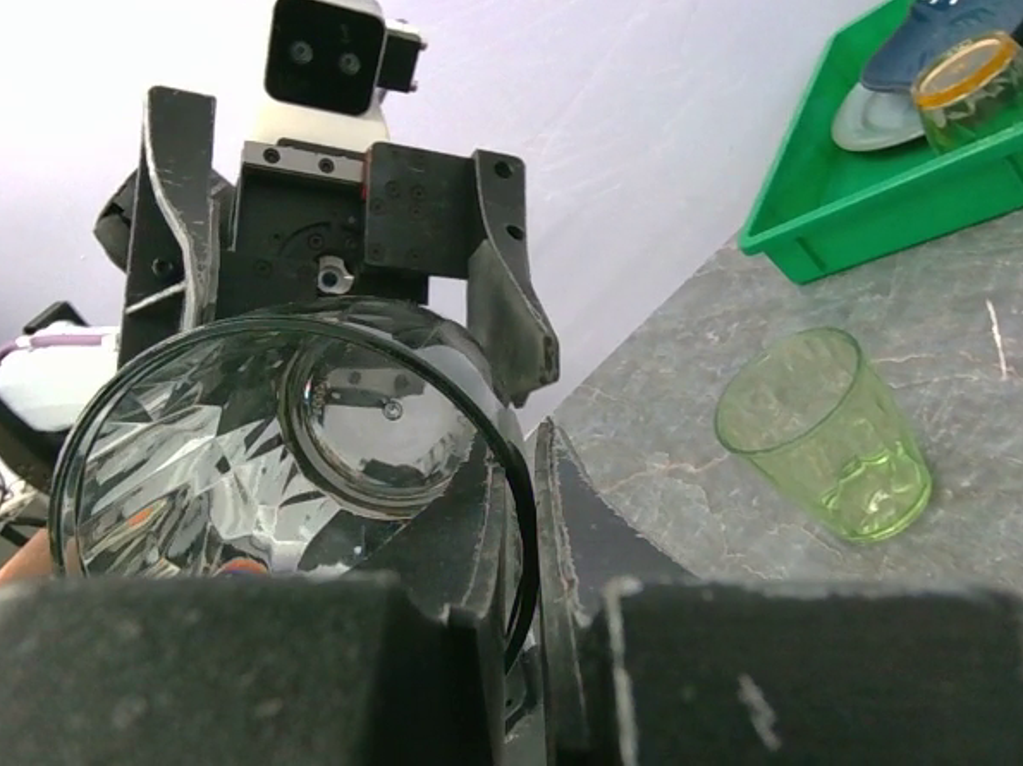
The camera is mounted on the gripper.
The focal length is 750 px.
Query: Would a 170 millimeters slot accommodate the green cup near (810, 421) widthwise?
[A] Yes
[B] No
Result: [A]
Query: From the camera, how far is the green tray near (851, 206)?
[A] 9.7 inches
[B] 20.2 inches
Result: [B]
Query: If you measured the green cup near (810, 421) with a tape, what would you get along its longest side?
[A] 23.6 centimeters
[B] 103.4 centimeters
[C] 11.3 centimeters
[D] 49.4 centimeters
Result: [C]
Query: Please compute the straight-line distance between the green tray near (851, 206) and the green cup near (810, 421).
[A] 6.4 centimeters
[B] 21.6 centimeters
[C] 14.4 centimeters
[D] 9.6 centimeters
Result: [B]
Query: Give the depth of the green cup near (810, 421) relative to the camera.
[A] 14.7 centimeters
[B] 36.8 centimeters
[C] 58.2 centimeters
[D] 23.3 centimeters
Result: [B]
